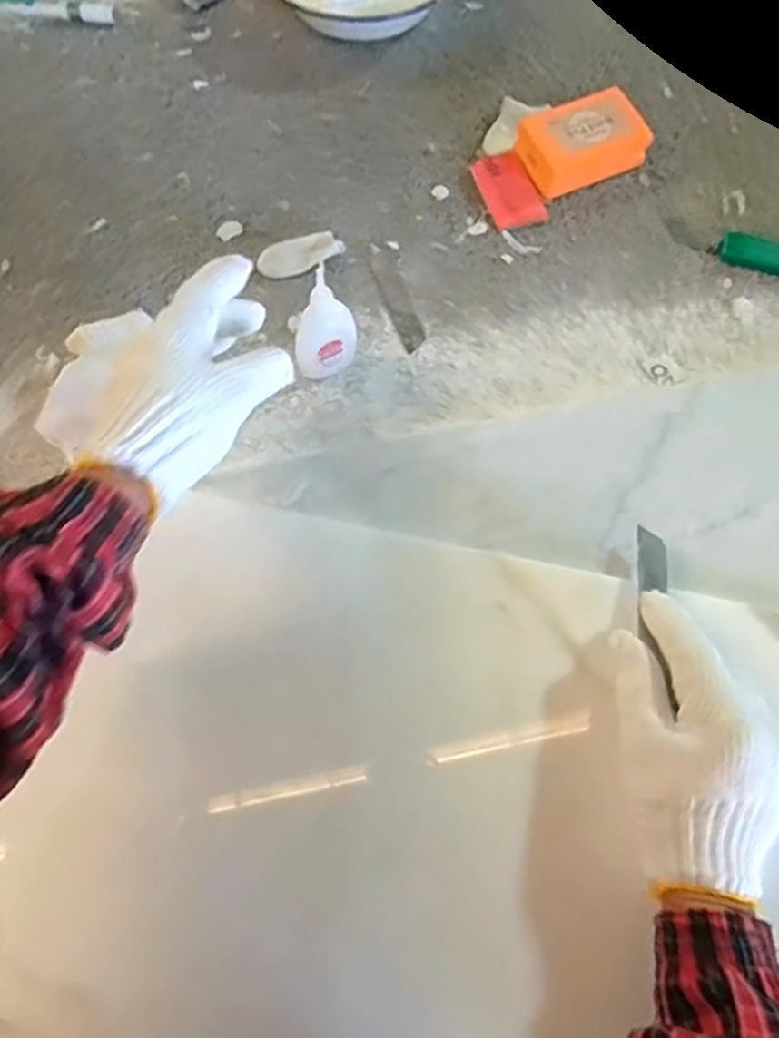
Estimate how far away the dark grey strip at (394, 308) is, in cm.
52.2
